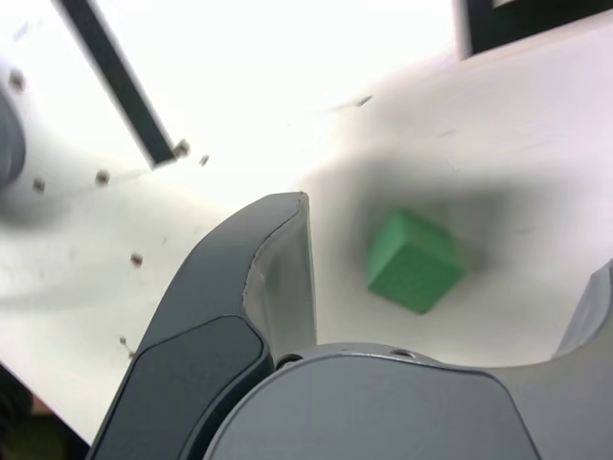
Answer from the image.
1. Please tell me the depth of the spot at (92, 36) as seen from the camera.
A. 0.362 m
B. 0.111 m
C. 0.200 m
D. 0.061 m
C. 0.200 m
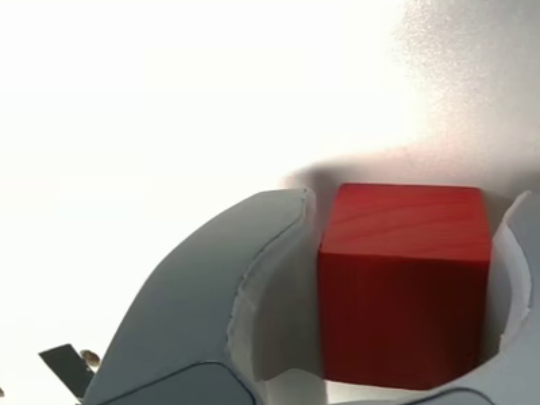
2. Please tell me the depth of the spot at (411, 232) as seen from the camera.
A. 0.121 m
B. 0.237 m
A. 0.121 m
